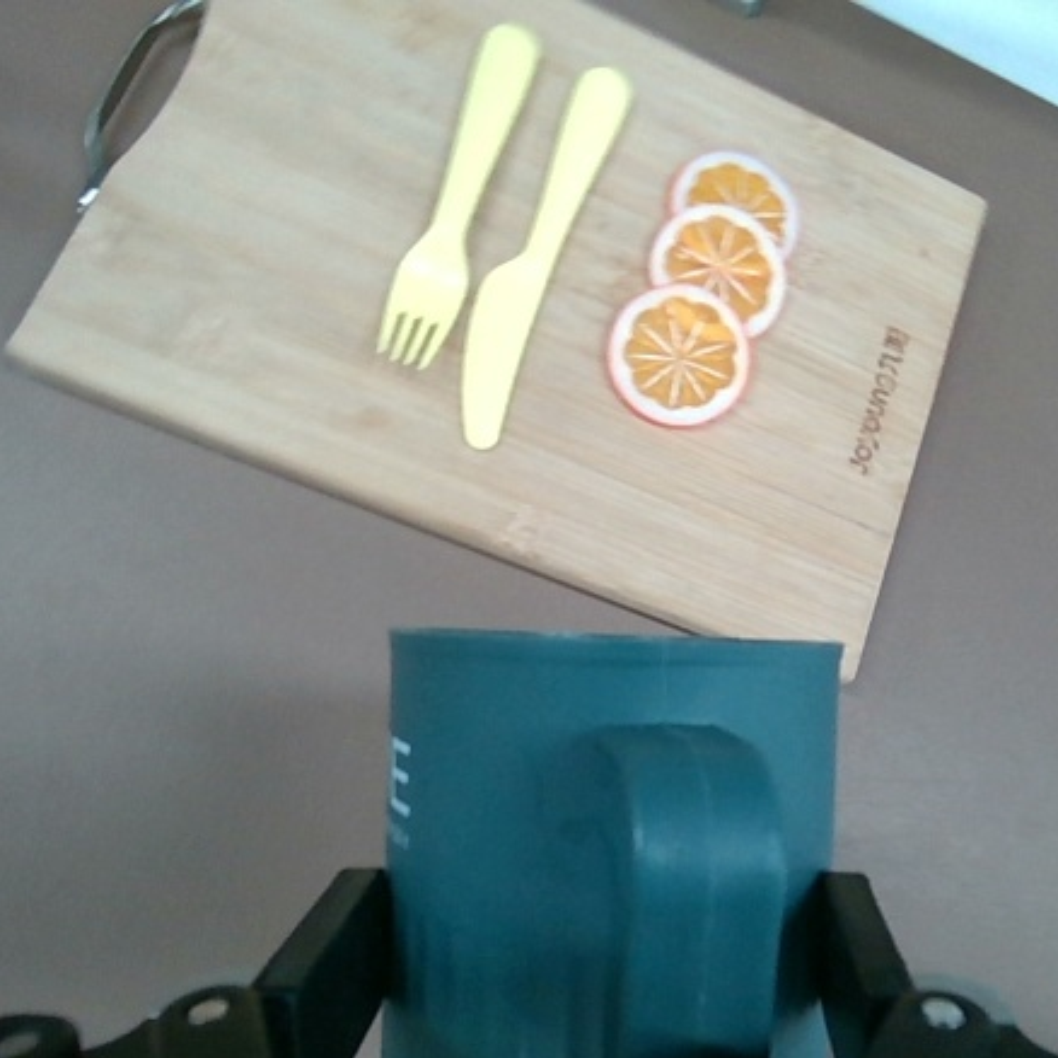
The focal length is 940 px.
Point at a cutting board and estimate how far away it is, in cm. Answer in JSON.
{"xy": [208, 303], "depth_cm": 33.5}
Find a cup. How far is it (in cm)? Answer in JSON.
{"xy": [612, 803], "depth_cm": 11.3}
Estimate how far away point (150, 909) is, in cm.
30.8
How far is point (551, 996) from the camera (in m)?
0.117
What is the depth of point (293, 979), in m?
0.119
